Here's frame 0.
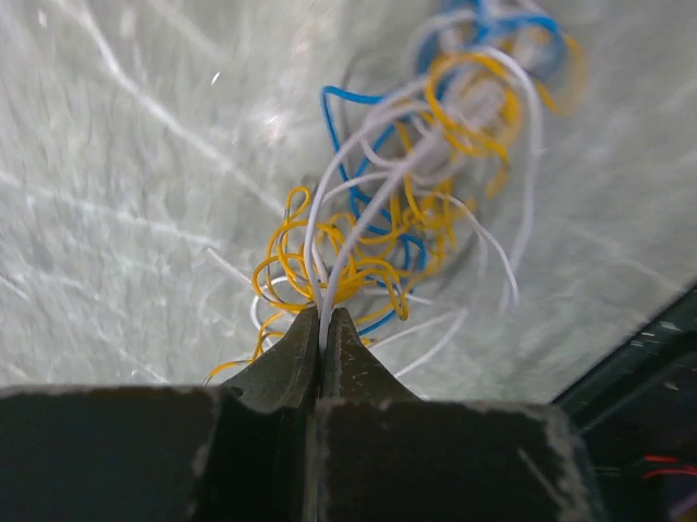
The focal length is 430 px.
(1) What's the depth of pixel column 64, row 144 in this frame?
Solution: 15.9 centimeters
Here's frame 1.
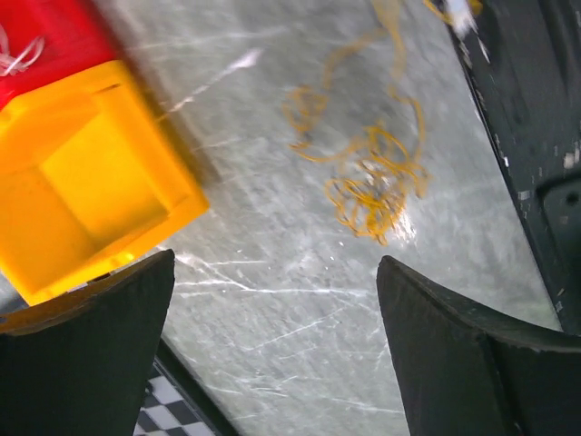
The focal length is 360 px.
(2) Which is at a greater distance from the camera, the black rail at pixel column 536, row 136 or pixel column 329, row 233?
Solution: Pixel column 329, row 233
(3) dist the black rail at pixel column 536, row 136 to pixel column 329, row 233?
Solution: 14.5 centimeters
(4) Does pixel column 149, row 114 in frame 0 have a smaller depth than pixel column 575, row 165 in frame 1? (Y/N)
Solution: Y
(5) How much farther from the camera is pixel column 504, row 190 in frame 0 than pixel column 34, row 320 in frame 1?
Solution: 6.9 centimeters
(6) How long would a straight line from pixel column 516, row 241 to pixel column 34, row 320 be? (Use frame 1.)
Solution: 26.0 centimeters
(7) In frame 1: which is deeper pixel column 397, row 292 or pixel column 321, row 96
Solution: Pixel column 321, row 96
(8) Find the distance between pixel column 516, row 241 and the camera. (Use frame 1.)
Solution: 23.4 centimeters
